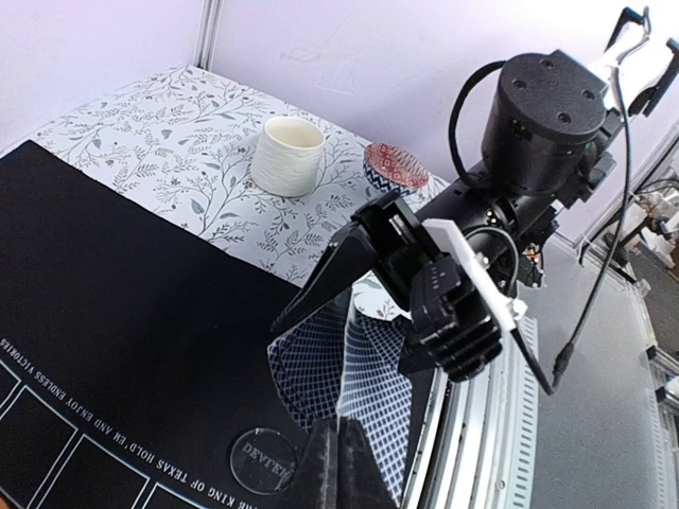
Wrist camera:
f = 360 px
Which object has the greater depth, the point at <379, 445> or the point at <341, 203>?
Answer:
point at <341, 203>
closer to camera: the point at <214, 457> or the point at <605, 383>?
Answer:
point at <214, 457>
Report the depth value at the point at <275, 83>. (in cm) Round it.
Answer:
79
depth from camera for the point at <326, 320>
(in cm) Round it.
Answer:
18
Kindly provide the distance between the point at <379, 445> and the point at <214, 457>. (in cm) Round it.
Answer:
22
Taking 13 cm as the threshold, is the point at <112, 462> beyond it from the camera? Reply YES or NO.
Answer:
YES.
Between the point at <605, 383> and the point at <326, 320>, how far is it, in cm? Round it.
Answer:
58
